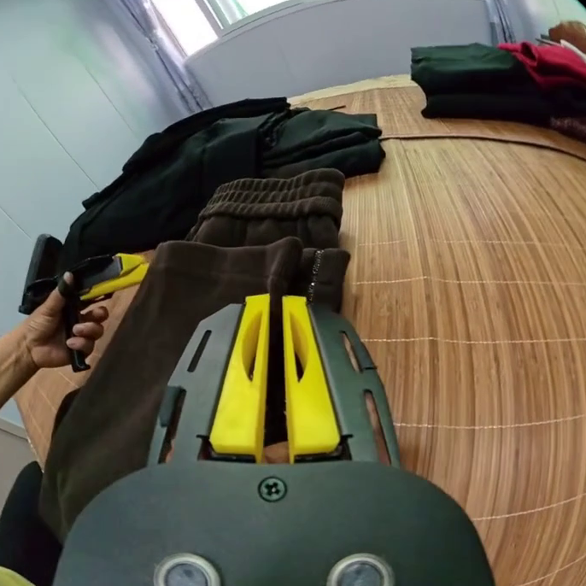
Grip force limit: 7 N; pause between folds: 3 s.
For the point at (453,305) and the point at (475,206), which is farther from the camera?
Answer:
The point at (475,206) is the farther one.
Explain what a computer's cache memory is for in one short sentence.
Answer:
Cache memory keeps frequently used data close to the processor so it can be accessed faster.
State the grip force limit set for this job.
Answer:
7 N
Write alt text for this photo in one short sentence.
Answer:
A gripper with yellow fingers reaches toward dark clothes lying on a wooden-slat mat.
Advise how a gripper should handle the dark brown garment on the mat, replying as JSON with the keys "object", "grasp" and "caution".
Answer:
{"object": "dark brown garment", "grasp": "pinch a folded edge between the jaws and lift slowly", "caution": "avoid dragging or stretching the soft fabric"}
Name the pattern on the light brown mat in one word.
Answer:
Stripes
